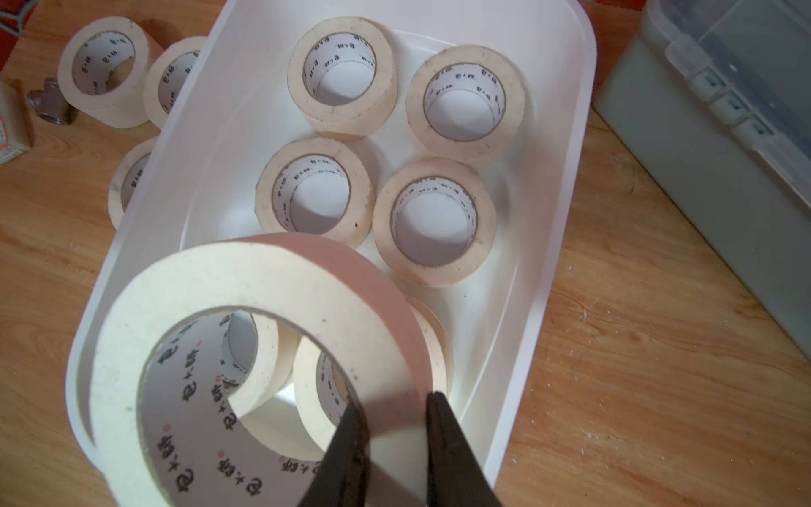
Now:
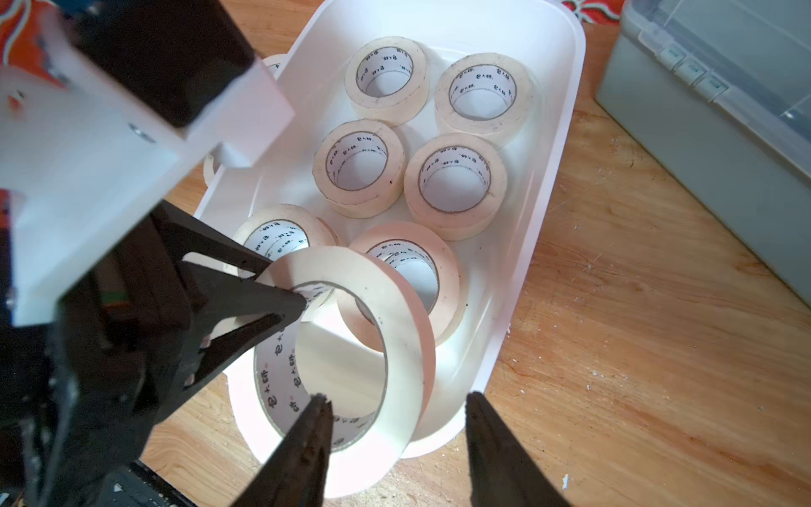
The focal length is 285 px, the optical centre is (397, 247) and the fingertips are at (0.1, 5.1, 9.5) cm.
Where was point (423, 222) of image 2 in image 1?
[397, 277]
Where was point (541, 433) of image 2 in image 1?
[534, 504]
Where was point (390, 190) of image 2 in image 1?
[357, 235]
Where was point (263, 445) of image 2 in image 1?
out of view
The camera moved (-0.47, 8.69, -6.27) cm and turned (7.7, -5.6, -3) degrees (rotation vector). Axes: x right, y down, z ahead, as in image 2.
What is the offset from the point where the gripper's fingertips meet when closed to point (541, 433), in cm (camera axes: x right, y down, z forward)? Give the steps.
In image 1: (534, 504)
Lens distortion: small
With the camera's turn undone = (534, 504) rotated by (-7.7, 5.6, 3) degrees = (577, 612)
Disparity in y = 612 - 433 = 179 px
Pixels from centre = 612 - 247 = 365 px
Depth = (focal length × move down - pixels from centre × move ahead) / disparity = (285 × 8.69 - 365 × (-6.27)) / 179 = (2476.65 - (-2288.55)) / 179 = 4765.2 / 179 = 26.6 cm
Right of the camera ≈ 13.5 cm
Down from the camera ≈ 16.3 cm
Offset = (right, down, depth) - fingertips = (13.5, 16.3, 26.6) - (0.1, 5.1, 9.5) = (13.4, 11.2, 17.1) cm
Is that point where the fingertips would close? no
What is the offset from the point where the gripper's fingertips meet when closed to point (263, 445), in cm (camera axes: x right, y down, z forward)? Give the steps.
In image 1: out of view, so can't triangulate
Depth ≈ 15.6 cm
Right of the camera ≈ -7.3 cm
Down from the camera ≈ 10.2 cm
Offset = (right, down, depth) - fingertips = (-7.3, 10.2, 15.6) - (0.1, 5.1, 9.5) = (-7.4, 5.1, 6.1) cm
Is that point where the fingertips would close? no
